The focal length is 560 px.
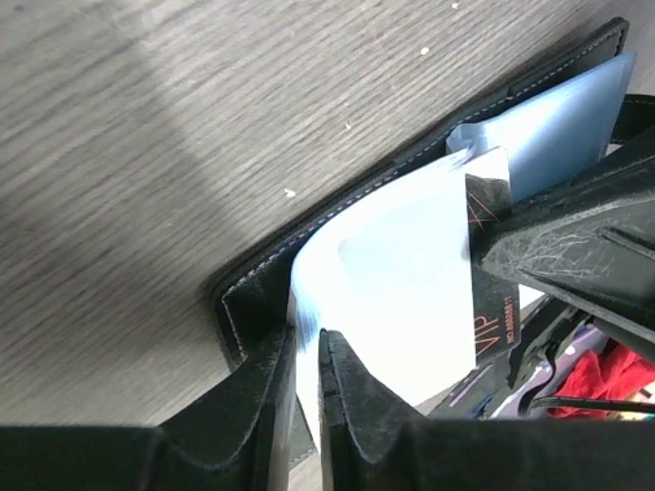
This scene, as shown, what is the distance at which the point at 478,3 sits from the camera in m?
0.133

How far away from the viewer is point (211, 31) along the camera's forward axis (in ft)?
0.289

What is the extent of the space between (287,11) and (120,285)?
57mm

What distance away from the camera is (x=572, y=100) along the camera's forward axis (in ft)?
0.578

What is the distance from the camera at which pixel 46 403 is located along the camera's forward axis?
4.17 inches

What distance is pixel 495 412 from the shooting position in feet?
1.357

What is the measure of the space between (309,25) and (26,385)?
0.273 feet

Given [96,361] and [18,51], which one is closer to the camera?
[18,51]

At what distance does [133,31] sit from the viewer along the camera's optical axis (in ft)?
0.260

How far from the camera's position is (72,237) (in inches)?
3.54

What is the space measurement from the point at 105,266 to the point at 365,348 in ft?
0.312

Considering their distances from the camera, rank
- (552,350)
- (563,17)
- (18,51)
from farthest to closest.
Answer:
(552,350) > (563,17) > (18,51)

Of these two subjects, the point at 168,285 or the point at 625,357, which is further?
the point at 625,357

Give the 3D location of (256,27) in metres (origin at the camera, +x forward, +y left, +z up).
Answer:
(0.093, 0.012, 0.036)

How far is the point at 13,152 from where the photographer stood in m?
0.076

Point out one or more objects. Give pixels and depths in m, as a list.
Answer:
- whitish sleeve leaf [397, 276]: 0.164 m

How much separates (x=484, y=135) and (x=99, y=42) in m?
0.109

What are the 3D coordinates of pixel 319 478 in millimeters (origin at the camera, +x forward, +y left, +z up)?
(242, 4, -102)
